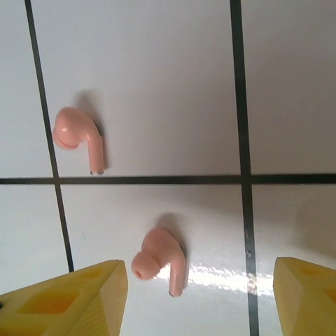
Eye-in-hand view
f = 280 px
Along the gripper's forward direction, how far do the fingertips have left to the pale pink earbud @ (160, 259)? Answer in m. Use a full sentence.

The fingertips would come level with the pale pink earbud @ (160, 259) after a forward move of 0.021 metres.

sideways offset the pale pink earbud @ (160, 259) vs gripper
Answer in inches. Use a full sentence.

The left/right gap between the gripper fingers and the pale pink earbud @ (160, 259) measures 0.6 inches to the left.

